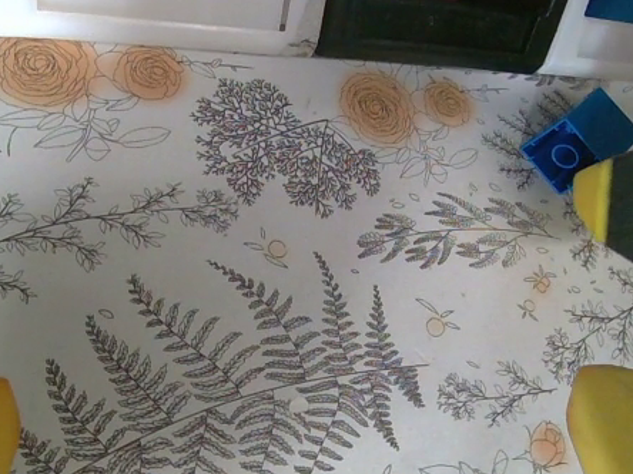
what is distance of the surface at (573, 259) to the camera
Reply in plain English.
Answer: I'd estimate 0.278 meters.
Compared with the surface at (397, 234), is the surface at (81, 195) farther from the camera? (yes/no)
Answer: no
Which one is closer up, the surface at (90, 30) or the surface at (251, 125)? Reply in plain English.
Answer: The surface at (90, 30), I think.
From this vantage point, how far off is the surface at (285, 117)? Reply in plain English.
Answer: The surface at (285, 117) sits about 0.241 meters away.
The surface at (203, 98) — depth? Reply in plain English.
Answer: Roughly 0.228 meters from the viewpoint.
